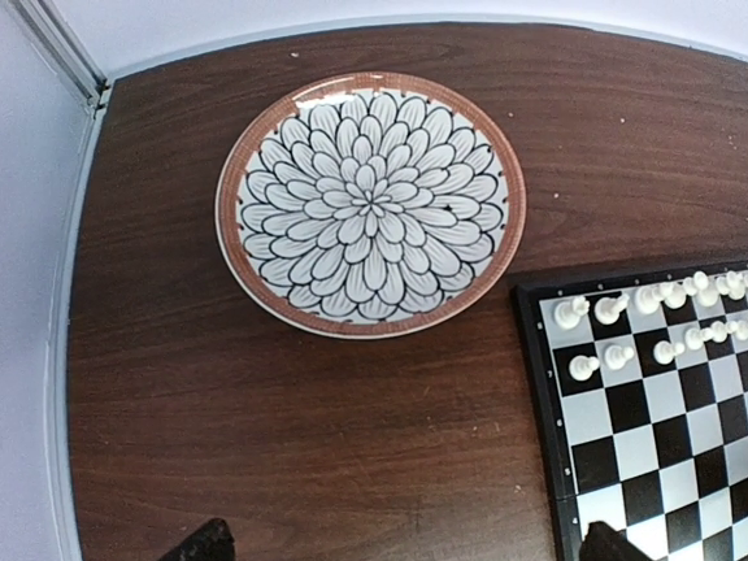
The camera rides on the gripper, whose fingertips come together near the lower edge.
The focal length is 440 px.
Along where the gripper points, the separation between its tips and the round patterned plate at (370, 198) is 24.5 cm.
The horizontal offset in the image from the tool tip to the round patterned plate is 2.7 cm to the left.
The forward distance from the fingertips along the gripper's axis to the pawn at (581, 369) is 16.1 cm.
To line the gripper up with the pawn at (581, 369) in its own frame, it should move 10.8 cm to the right and 4.5 cm down.
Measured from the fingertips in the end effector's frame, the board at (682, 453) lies 19.2 cm to the right, 9.9 cm down and 13.3 cm forward.
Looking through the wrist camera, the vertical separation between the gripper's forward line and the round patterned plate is 4.5 cm up.
